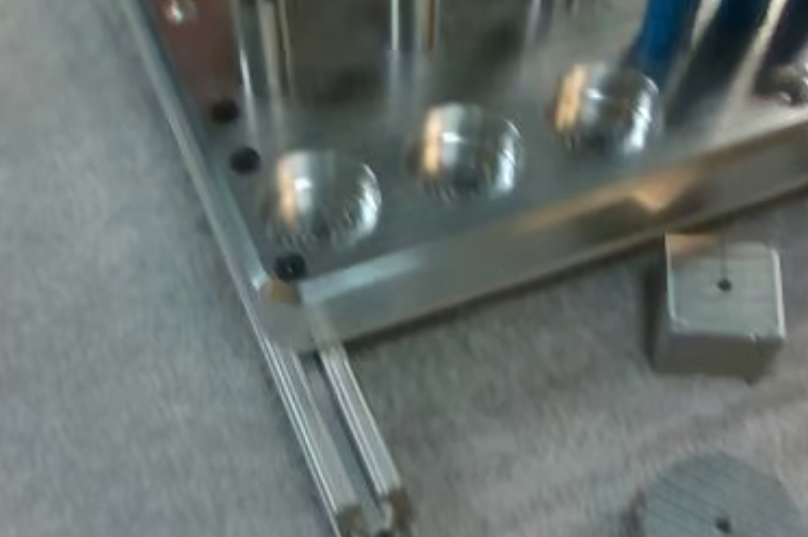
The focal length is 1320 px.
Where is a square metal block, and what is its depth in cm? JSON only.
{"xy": [718, 328], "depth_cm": 44.3}
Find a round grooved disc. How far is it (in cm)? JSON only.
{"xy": [718, 535], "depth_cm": 40.9}
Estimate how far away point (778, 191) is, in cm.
50.2
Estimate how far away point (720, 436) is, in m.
0.46
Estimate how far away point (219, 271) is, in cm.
48.5
